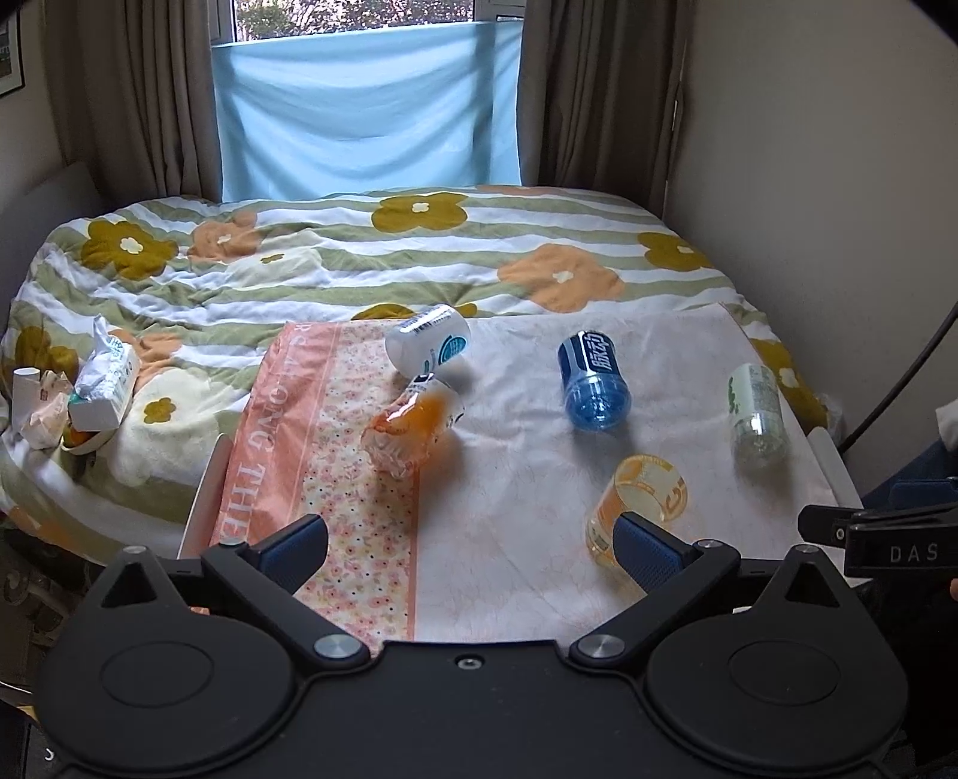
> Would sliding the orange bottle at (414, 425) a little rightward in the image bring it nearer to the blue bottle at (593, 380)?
yes
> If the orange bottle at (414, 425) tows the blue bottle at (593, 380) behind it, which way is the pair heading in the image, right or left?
left
